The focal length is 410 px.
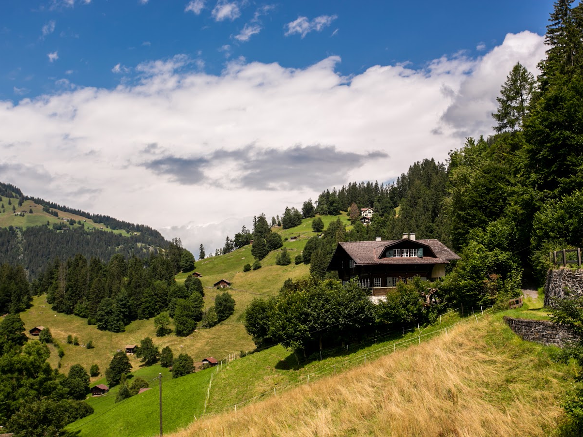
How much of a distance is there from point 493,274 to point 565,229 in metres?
7.67

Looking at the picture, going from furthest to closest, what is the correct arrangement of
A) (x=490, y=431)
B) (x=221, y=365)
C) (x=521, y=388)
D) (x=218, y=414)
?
(x=221, y=365) → (x=218, y=414) → (x=521, y=388) → (x=490, y=431)

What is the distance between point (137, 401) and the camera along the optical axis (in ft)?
175

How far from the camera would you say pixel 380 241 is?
5782cm

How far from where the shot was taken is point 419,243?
51.7m

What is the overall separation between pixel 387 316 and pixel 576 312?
29.9 m

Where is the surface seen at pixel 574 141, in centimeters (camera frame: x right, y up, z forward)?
(2506, 683, 3682)

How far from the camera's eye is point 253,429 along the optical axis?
69.0 feet

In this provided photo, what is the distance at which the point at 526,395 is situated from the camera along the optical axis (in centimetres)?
1804

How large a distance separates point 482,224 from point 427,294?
11.8m

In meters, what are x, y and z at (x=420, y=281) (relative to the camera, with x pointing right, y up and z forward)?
(14.42, -7.14, 46.06)

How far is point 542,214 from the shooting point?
34634 mm

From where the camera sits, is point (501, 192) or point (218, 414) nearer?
point (218, 414)

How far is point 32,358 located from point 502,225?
5814 cm

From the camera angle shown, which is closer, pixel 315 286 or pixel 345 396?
pixel 345 396

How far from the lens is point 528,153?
4122cm

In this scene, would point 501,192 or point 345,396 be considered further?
point 501,192

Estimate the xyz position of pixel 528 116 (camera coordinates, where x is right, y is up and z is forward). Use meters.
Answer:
(30.93, 13.30, 54.11)

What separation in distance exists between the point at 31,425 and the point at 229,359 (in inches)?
1263

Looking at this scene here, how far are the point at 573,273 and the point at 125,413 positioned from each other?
50421 millimetres

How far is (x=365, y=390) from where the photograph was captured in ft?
73.4

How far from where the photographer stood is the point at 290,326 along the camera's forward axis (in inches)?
1762

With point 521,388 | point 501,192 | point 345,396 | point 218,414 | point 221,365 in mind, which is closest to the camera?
point 521,388
